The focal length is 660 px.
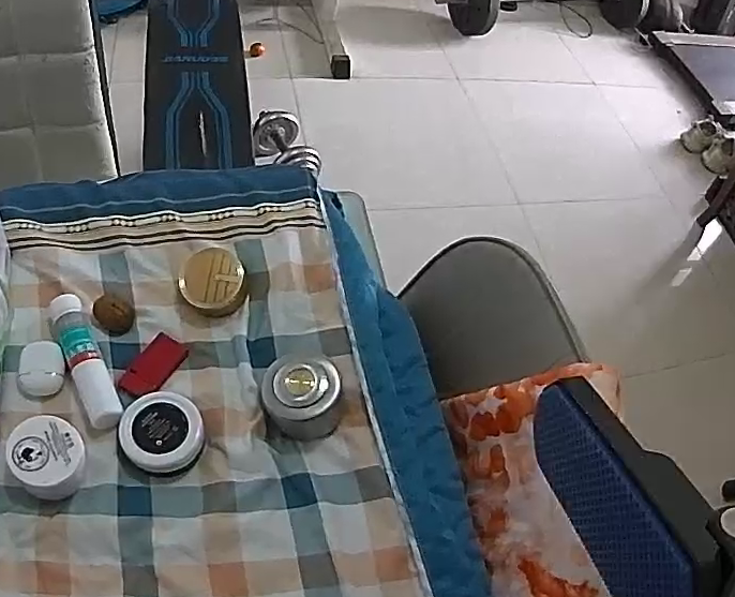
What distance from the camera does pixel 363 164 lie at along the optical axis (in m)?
1.896

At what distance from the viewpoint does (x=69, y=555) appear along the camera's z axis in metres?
0.482

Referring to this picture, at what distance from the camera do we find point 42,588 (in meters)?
0.460

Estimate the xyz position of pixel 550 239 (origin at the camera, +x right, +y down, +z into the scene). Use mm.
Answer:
(530, -156, 1855)

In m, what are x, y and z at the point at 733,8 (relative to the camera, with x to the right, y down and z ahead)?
(1.900, -1.327, 2.707)

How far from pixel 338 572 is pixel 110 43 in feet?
6.972

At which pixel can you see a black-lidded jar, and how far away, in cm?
(162, 431), 54.9 cm

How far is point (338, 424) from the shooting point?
59.7 centimetres

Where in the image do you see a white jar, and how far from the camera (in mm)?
(44,456), 498 mm

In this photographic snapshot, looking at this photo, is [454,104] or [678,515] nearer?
[678,515]

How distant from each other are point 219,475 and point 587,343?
1310 mm

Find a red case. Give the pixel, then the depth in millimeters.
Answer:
(154,361), 602 millimeters

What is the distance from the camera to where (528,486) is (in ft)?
1.815

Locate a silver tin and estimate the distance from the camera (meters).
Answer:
(301,397), 0.580 meters

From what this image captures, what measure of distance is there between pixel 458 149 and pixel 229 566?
1.697 metres

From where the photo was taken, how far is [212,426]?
1.896ft

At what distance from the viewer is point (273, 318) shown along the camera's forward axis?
2.110 feet

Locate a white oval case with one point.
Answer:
(39, 370)

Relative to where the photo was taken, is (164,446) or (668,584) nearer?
(668,584)

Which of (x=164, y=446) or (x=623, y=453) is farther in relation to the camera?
(x=164, y=446)

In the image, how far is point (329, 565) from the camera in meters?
0.522

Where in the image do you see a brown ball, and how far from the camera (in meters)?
[114, 313], 0.608 meters

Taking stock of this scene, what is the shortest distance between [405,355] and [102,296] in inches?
12.08
